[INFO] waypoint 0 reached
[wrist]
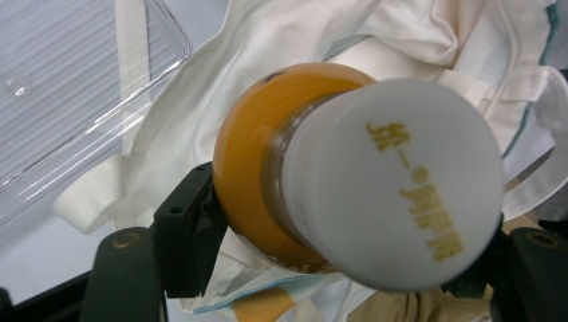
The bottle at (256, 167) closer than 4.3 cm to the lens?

No

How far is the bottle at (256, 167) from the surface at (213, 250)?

2.9 cm

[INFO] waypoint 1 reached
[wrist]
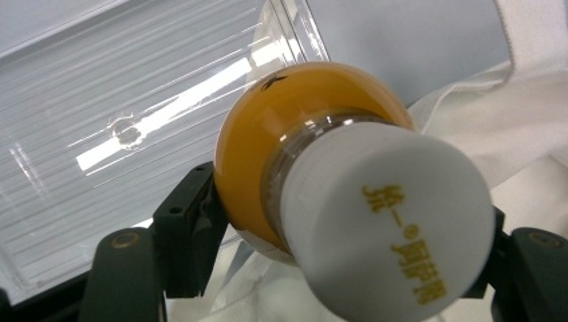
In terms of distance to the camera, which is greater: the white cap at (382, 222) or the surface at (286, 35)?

The surface at (286, 35)

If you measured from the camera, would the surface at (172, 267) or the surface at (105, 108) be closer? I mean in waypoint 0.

The surface at (172, 267)

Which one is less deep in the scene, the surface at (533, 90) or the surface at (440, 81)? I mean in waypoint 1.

The surface at (533, 90)

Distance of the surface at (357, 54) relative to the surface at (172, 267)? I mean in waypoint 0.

25.0 cm

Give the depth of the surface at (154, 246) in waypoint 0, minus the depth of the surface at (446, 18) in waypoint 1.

-13.6 cm

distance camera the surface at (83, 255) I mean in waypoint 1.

21.5 cm

